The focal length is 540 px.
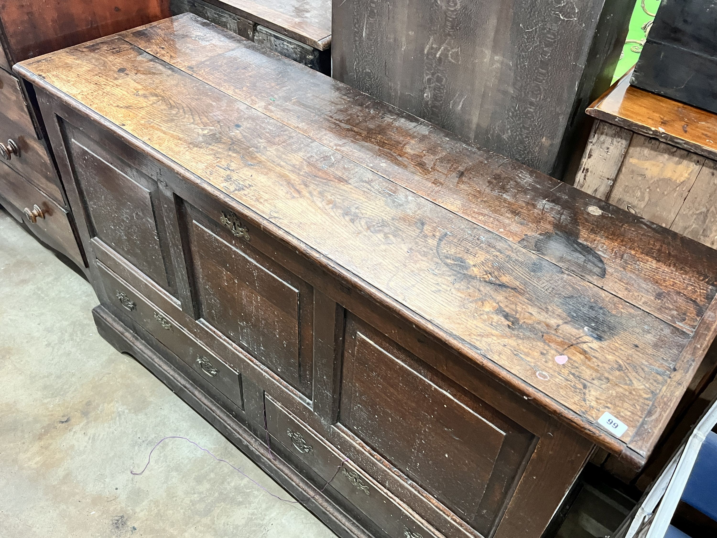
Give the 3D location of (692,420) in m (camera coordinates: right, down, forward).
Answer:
(0.81, 0.37, 1.31)

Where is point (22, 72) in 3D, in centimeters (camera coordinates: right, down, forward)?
(-82, -48, 131)

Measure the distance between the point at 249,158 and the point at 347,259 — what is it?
34 cm

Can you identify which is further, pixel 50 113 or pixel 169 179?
pixel 50 113

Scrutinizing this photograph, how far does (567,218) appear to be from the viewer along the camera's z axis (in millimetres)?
1000

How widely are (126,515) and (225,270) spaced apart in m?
0.83

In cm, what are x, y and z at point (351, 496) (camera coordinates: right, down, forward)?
(-2, 58, 137)

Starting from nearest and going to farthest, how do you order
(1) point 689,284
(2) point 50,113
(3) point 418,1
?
(1) point 689,284 → (3) point 418,1 → (2) point 50,113

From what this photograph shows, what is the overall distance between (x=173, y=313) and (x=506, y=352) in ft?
3.41

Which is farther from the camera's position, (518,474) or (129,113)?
(129,113)

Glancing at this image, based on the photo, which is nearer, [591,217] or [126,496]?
[591,217]

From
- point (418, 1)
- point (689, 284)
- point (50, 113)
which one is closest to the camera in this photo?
point (689, 284)

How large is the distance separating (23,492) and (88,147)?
1014mm

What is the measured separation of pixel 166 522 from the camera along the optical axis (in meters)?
1.53

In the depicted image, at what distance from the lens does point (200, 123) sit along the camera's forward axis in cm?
118

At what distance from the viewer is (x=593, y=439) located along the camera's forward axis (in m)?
0.72

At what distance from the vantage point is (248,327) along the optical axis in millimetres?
1307

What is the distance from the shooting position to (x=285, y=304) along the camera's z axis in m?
1.14

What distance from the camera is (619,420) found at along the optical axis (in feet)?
2.36

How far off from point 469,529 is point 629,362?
526 mm

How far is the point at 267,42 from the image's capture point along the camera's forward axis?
1527 mm

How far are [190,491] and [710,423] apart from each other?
1.34 m

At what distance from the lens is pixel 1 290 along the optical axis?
209cm
